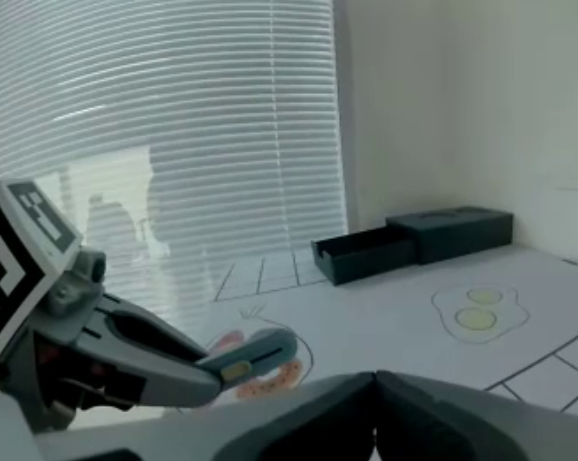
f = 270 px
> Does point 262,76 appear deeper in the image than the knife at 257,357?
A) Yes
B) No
A)
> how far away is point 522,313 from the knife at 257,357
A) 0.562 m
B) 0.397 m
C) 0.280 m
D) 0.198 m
C)
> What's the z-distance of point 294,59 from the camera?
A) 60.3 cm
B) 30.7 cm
A)
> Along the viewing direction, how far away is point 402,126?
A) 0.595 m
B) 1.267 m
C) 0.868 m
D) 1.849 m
A)
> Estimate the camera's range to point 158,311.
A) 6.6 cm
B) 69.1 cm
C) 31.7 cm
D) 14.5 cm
B)
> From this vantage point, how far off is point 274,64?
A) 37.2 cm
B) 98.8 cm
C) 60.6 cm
C)
